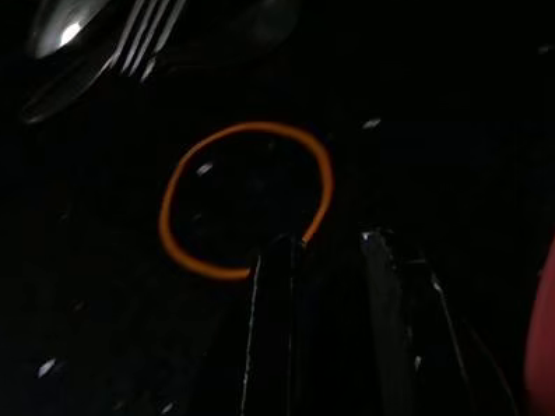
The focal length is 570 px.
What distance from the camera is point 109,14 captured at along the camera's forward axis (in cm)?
22.4

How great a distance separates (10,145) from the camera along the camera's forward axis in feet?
0.660

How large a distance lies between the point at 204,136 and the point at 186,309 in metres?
0.061

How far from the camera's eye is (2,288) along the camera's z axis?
0.167 m

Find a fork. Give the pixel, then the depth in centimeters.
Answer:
(161,10), 20.9 centimeters

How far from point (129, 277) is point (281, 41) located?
0.095m

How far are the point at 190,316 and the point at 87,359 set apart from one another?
0.088ft

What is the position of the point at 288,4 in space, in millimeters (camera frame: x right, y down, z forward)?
(4, -74, 202)

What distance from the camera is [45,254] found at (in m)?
0.170

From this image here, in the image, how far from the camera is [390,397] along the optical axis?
0.074 meters

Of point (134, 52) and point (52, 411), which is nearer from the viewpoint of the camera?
point (52, 411)

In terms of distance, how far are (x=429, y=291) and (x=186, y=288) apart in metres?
0.076

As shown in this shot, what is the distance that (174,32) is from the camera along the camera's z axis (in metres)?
0.204

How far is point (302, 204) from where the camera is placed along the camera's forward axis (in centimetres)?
15.1

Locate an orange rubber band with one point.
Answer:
(246, 198)

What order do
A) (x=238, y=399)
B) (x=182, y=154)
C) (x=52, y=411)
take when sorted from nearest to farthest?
(x=238, y=399) < (x=52, y=411) < (x=182, y=154)

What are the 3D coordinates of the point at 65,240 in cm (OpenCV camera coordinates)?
(-6.3, 0.9, 17.0)

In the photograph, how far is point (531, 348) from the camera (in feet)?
0.348

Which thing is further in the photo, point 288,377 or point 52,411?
point 52,411
